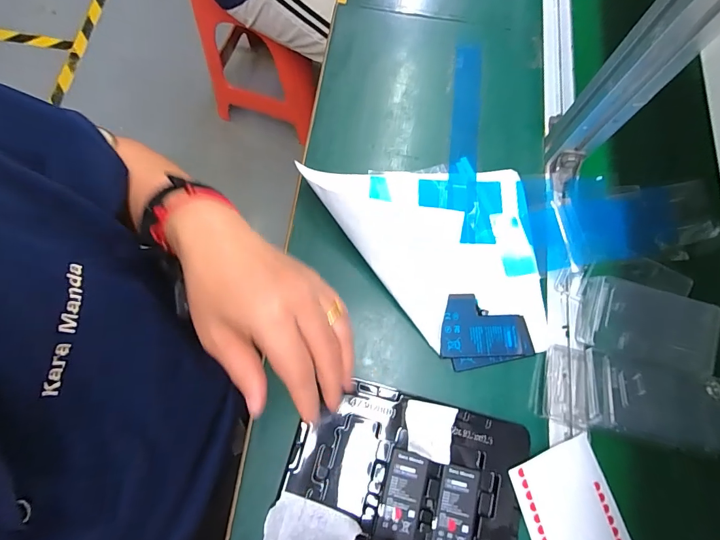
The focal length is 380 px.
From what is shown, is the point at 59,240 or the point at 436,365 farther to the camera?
the point at 436,365

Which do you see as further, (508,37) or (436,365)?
(508,37)

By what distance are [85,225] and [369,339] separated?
262mm

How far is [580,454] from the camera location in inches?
14.34

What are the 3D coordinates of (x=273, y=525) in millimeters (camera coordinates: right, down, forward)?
(-76, 227, 343)

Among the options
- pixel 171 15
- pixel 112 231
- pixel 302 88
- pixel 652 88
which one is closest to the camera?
pixel 112 231

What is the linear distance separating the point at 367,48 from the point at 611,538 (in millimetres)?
617

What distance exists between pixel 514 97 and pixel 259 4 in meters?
0.59

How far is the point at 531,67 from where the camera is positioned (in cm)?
50.1

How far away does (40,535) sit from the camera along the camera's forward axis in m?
0.19

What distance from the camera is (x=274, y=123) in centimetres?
126.8

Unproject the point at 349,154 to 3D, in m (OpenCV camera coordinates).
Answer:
(-0.012, -0.139, 0.450)

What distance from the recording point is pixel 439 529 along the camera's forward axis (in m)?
0.35

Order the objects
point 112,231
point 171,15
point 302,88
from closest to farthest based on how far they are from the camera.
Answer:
1. point 112,231
2. point 302,88
3. point 171,15

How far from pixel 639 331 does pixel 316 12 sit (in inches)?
30.20

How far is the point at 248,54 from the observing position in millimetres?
1314

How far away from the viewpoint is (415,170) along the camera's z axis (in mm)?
452

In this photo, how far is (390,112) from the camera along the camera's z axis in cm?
47.8

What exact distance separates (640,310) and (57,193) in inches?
20.06

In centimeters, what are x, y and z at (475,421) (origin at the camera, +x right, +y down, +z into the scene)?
(11.4, 14.7, 36.6)

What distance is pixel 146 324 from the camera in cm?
26.7

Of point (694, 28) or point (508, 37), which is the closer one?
point (694, 28)

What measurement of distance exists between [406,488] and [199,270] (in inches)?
10.87
